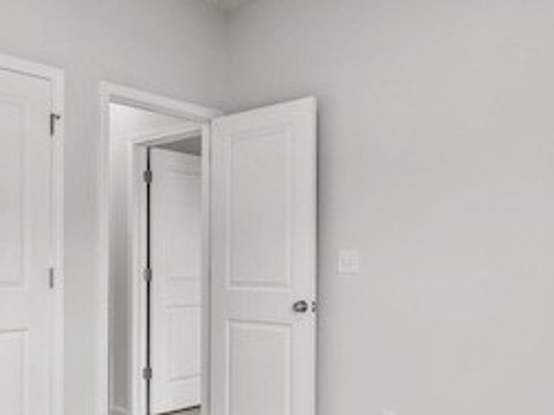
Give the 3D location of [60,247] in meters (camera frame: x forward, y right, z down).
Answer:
(3.04, -1.06, 0.20)

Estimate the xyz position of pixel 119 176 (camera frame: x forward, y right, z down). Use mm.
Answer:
(4891, -1223, -223)

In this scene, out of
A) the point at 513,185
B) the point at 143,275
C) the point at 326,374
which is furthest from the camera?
the point at 143,275

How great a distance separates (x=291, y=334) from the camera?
344cm

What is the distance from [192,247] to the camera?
16.4 ft

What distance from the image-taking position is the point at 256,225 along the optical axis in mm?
3654

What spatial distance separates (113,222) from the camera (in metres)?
4.95

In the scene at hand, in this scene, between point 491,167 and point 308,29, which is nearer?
point 491,167

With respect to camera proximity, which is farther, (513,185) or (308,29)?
(308,29)

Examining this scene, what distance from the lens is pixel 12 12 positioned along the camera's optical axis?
9.88 ft

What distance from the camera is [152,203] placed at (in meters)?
4.79

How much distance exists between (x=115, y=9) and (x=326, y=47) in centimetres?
115

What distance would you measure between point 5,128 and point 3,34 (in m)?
0.44

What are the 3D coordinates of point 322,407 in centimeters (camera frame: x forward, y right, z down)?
(342, 24, 110)

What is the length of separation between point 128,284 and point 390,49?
2.56 m

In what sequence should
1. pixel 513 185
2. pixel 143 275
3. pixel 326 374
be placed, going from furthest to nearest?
pixel 143 275 → pixel 326 374 → pixel 513 185

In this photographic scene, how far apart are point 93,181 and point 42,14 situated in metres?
0.83

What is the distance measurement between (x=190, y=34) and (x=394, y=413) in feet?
8.03

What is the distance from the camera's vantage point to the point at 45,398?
9.65 feet

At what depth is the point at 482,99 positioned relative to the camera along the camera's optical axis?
2990 mm

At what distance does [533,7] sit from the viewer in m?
2.87

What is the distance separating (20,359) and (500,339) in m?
2.19

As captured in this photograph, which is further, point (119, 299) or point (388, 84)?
point (119, 299)
